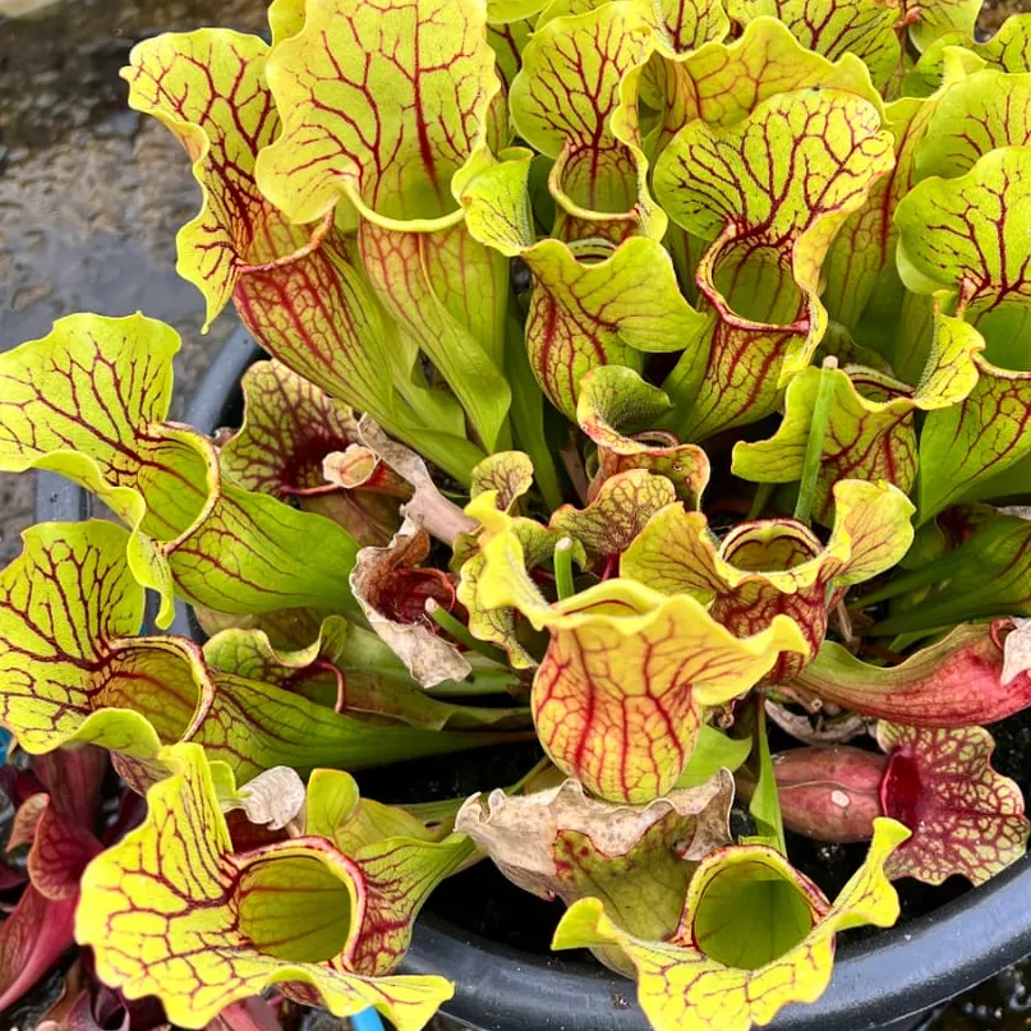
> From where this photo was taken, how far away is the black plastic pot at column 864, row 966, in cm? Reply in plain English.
The depth of the black plastic pot at column 864, row 966 is 44.7 cm.
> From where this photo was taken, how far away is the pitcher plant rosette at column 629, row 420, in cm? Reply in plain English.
The depth of the pitcher plant rosette at column 629, row 420 is 46.1 cm.
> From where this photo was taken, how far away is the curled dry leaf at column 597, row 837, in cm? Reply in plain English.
The depth of the curled dry leaf at column 597, row 837 is 40.8 cm.
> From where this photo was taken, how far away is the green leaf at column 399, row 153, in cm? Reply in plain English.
The depth of the green leaf at column 399, row 153 is 43.8 cm.
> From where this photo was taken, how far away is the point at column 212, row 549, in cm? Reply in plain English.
The depth of the point at column 212, row 549 is 44.5 cm.
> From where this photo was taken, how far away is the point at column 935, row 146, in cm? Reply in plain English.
The depth of the point at column 935, row 146 is 45.0 cm.
